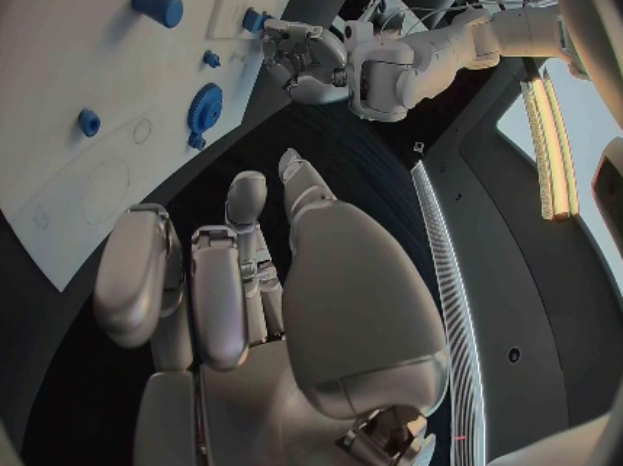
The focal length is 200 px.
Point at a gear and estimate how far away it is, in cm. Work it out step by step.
Position in the image: (204, 111)
Endpoints: (189, 143), (217, 86)
Apparent span = sqrt((217 - 189)^2 + (143 - 86)^2) = 64 px
Physical span: about 7.7 cm
Depth = focal length * physical span / apparent span = 200 * 7.7 / 64 = 24.1 cm
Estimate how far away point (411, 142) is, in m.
2.374
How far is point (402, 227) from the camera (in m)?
1.567
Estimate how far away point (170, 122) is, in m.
0.189
